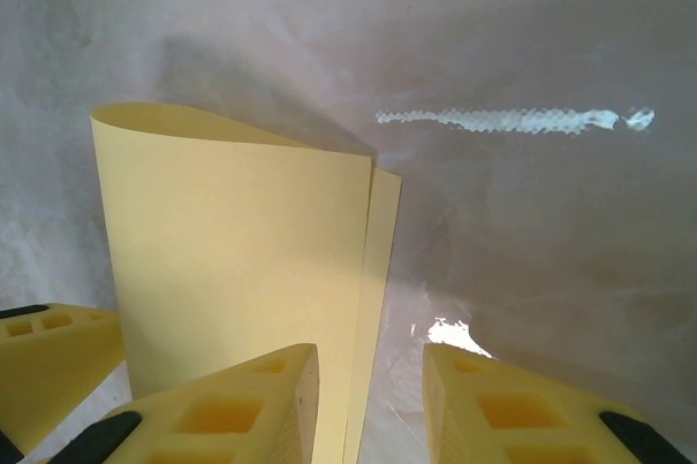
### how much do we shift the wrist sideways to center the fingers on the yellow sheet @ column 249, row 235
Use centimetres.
3.0cm left.

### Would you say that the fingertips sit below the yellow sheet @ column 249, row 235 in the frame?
Yes.

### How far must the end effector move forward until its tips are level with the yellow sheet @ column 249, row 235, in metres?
0.028m.

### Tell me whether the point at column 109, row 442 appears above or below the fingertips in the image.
Below.

